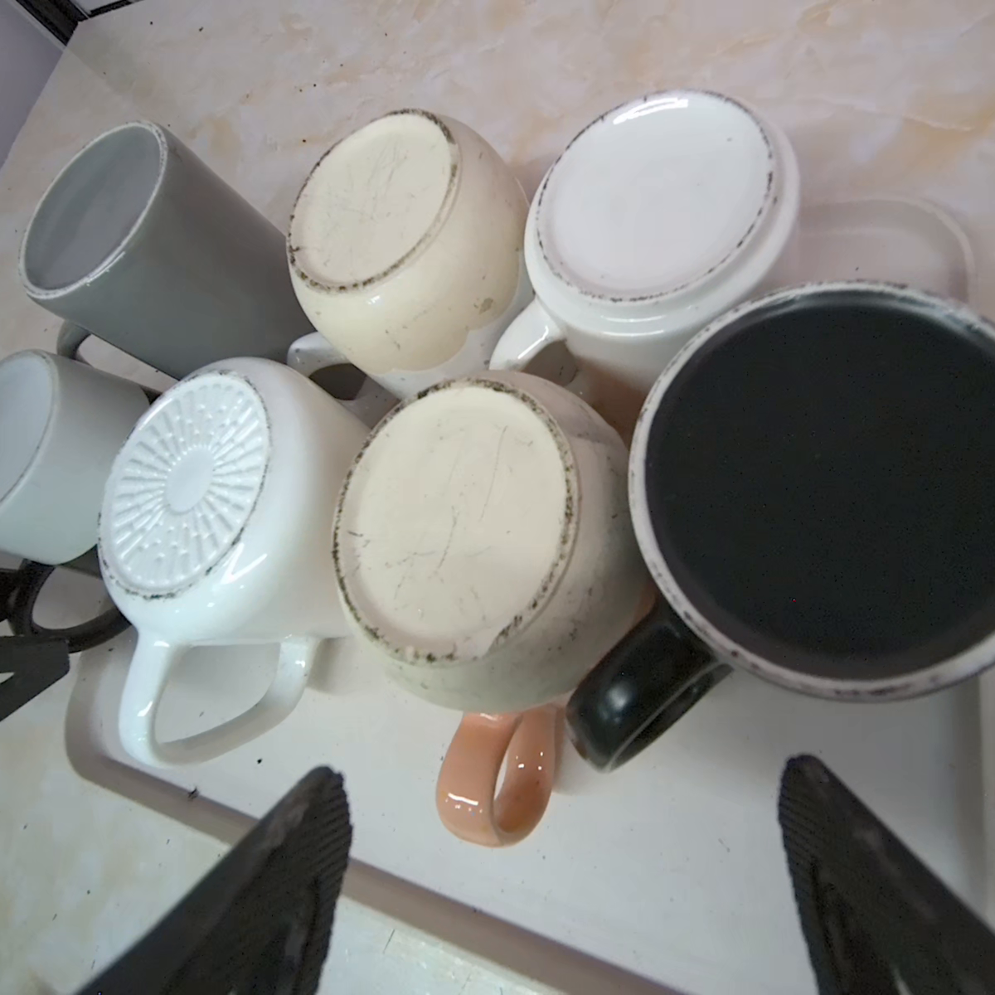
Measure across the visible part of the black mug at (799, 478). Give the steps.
True size ≈ 7.7 cm
Opposite edges: (757, 300), (852, 700)
Apparent size = √((852 − 757)² + (700 − 300)²) = 411 px
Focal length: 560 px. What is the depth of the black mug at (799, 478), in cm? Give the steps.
Distance from the camera = focal length × true size ÷ apparent size = 560 × 7.7 ÷ 411 = 10.5 cm
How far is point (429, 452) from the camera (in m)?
0.146
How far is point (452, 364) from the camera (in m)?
0.195
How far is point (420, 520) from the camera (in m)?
0.141
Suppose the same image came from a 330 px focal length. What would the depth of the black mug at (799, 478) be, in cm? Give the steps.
Distance from the camera = focal length × true size ÷ apparent size = 330 × 7.7 ÷ 411 = 6.2 cm
